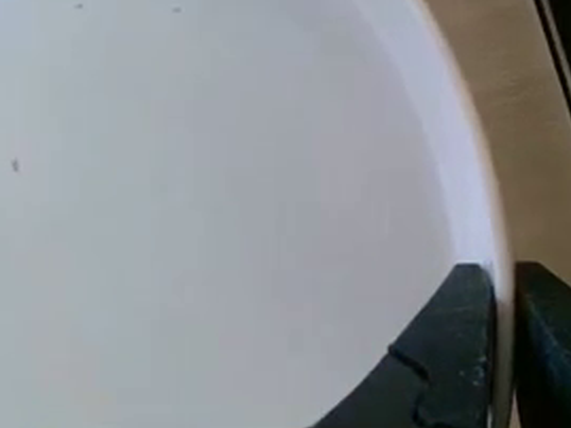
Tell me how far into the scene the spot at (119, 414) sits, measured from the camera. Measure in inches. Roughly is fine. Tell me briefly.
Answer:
Around 6in.
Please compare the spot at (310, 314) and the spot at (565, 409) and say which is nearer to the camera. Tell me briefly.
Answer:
The spot at (565, 409).
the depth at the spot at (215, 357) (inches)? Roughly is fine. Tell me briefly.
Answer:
Roughly 6in.
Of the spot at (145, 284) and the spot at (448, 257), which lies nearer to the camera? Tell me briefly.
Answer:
The spot at (448, 257), it seems.
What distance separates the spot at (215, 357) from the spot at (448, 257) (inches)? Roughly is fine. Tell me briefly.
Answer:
They're about 2in apart.
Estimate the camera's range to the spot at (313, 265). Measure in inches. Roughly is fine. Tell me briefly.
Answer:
The depth is 6in.
